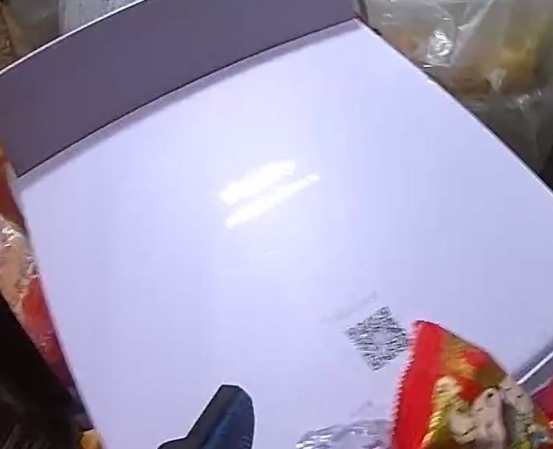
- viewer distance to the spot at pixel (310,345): 6.9 inches
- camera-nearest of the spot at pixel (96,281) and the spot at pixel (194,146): the spot at pixel (96,281)
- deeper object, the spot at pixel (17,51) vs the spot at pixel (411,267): the spot at pixel (17,51)
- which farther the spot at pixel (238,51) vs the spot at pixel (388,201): the spot at pixel (238,51)
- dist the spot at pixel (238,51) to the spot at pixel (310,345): 6.7 inches
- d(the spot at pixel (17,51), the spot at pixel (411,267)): 16.9 inches
